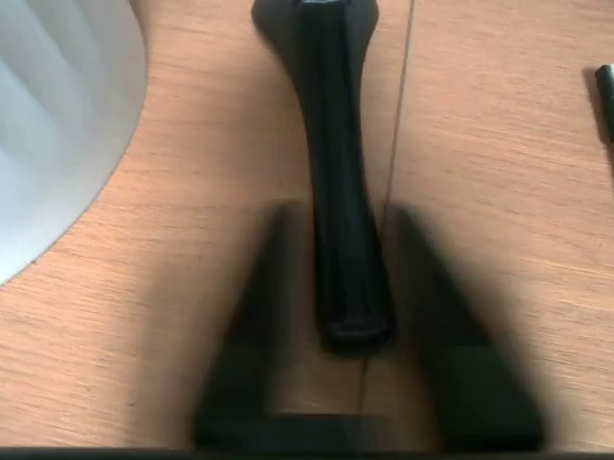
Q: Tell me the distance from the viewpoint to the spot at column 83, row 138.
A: 5.1 inches
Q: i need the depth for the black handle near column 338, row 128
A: 5.7 inches
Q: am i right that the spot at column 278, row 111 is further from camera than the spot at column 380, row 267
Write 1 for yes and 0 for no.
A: 1
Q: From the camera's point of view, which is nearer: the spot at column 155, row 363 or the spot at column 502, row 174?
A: the spot at column 155, row 363
